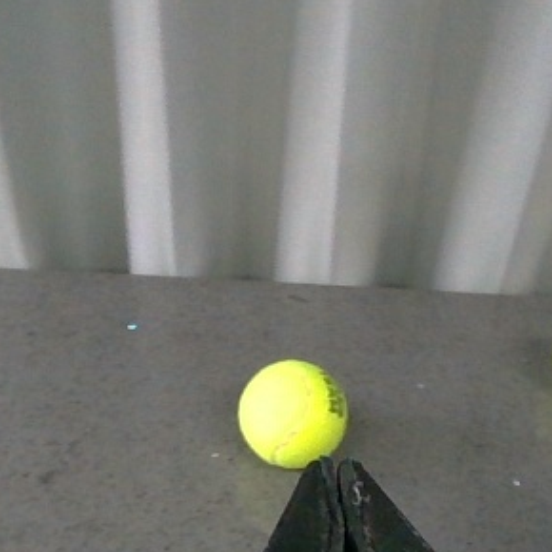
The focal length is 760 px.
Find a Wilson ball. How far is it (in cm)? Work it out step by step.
Position in the image: (294, 410)
Endpoints: (244, 438), (340, 387)
Apparent span = √((340 - 244)² + (438 - 387)²) = 109 px
Real span ≈ 6.6 cm
Depth = focal length × real span / apparent span = 760 × 6.6 / 109 = 46.0 cm
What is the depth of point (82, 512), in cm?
44.4
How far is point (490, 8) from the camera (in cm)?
55.3
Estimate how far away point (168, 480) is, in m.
0.47
